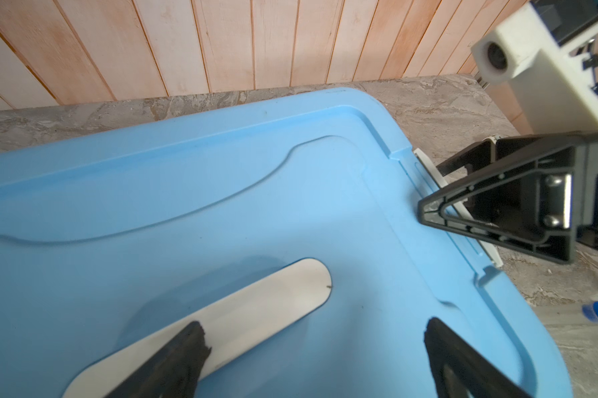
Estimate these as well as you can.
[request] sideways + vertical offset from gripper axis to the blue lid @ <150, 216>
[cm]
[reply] 8.4 cm to the left / 3.0 cm up
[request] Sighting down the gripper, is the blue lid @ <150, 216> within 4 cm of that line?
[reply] nope
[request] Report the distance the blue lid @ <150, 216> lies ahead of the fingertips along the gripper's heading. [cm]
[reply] approx. 4.2 cm
